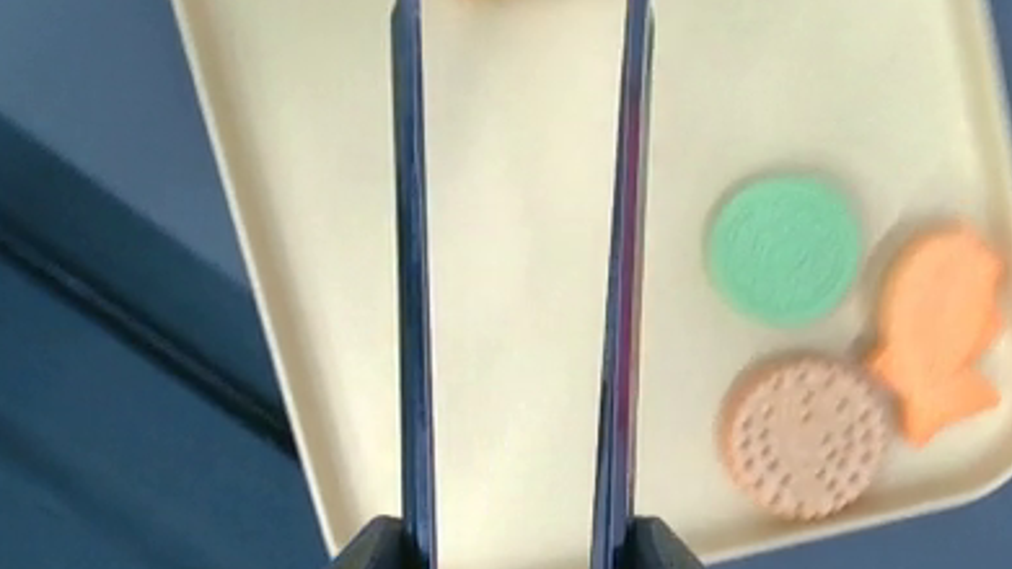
If this image were projected onto a see-through screen, is the orange cookie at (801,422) on the right or left for viewers behind the screen?
Answer:
left
To find the orange cookie in a copy of this photo flipped top-to-bottom, should you look on the left or right?
Answer:
right
